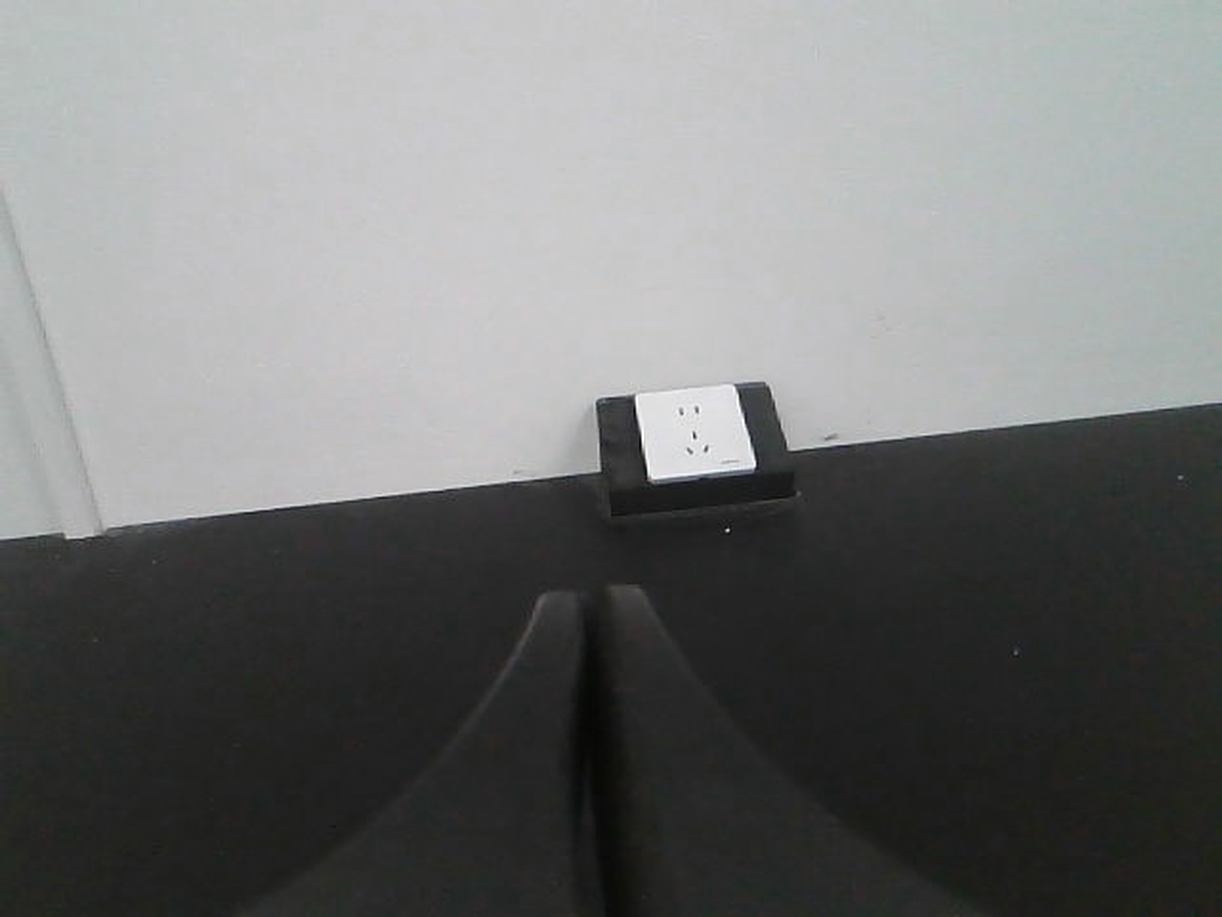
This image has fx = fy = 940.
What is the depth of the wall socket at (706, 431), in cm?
75.9
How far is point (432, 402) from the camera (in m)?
0.79
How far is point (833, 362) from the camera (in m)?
0.81
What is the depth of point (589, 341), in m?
0.78
